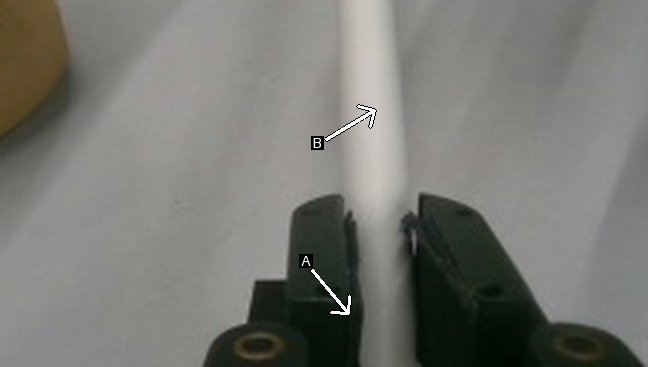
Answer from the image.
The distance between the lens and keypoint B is 3.9 inches.
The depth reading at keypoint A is 2.8 inches.
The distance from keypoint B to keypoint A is 1.5 inches.
